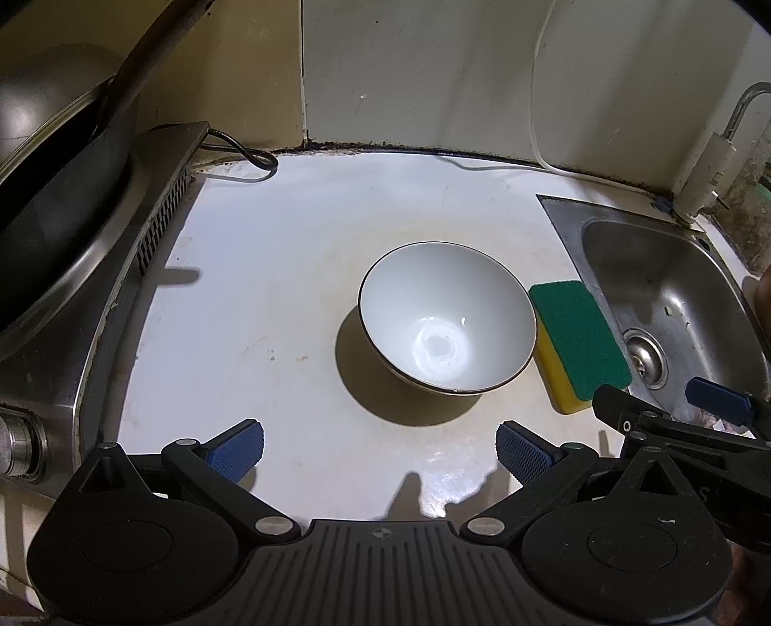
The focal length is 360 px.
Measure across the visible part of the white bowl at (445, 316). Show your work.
Real size ≈ 11.6 cm
Opposite edges: (359, 294), (535, 341)
Size in pixels = √((535 - 359)² + (341 - 294)²) = 182 px
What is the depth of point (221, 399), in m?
0.242
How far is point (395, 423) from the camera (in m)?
0.245
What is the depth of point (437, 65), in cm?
32.5
